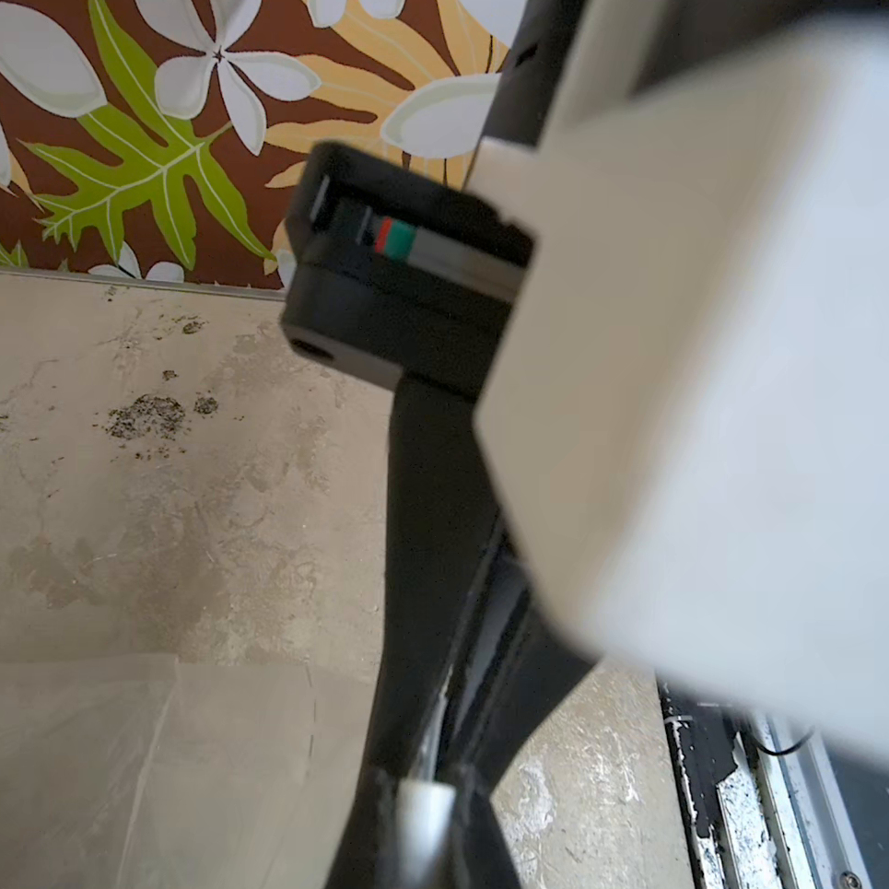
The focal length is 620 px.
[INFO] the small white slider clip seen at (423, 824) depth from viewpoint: 9 centimetres
